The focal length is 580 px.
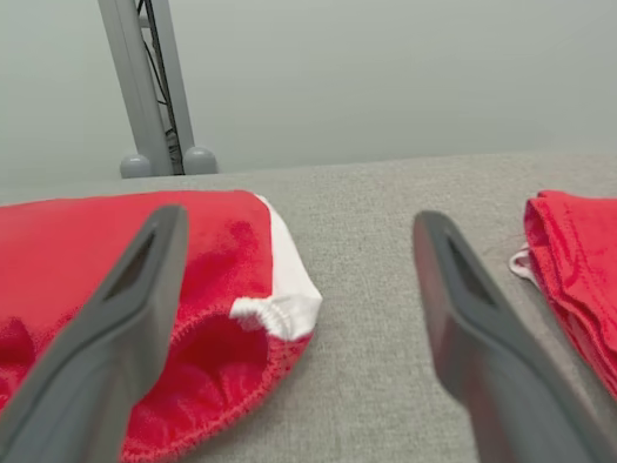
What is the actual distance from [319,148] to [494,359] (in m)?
0.634

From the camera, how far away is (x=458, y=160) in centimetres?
39.1

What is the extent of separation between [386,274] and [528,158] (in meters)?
0.171

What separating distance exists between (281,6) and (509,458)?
0.601 metres

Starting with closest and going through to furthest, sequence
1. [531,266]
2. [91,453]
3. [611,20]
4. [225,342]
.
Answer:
[91,453]
[225,342]
[531,266]
[611,20]

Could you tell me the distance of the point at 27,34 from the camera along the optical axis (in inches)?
23.85

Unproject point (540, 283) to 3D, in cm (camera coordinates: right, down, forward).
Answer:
(10.1, 2.2, 25.3)

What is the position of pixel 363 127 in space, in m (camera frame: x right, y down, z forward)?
(0.065, -0.126, 0.684)

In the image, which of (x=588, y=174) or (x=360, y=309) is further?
(x=588, y=174)

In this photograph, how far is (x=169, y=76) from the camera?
64.6cm

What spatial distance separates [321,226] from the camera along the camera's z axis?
32.1cm

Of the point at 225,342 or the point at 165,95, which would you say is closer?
the point at 225,342

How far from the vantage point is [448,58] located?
2.099 feet

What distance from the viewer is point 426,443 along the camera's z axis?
0.202 m

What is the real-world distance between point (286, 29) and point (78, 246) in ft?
1.441

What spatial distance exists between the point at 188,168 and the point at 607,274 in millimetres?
541

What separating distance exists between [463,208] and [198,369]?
179 millimetres

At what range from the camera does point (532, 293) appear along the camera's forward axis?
0.259 m

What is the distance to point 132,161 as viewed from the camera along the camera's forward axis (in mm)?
686

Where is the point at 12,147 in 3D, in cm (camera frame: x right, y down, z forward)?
(-35.3, -10.1, 67.5)

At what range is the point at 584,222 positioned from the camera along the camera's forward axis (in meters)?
0.254

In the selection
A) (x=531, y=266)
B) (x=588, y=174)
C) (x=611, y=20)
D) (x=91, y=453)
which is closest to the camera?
(x=91, y=453)

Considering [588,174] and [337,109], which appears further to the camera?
[337,109]
